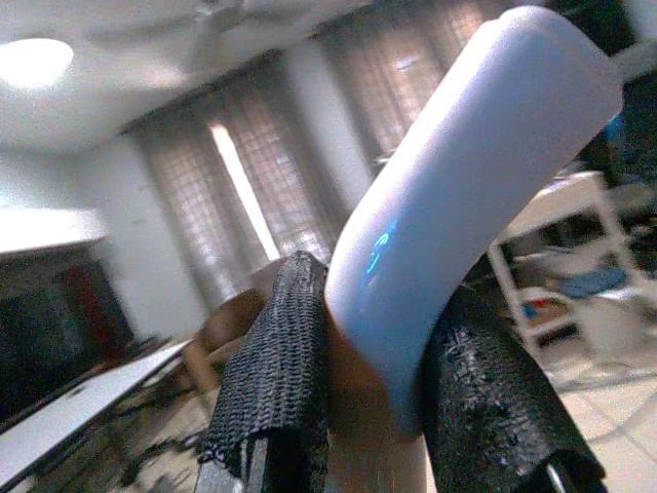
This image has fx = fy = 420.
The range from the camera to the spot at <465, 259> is 2.7 in.
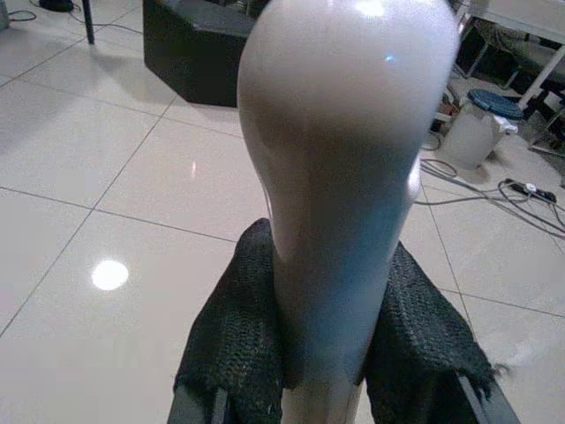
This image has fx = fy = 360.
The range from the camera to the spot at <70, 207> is 34.7 in.
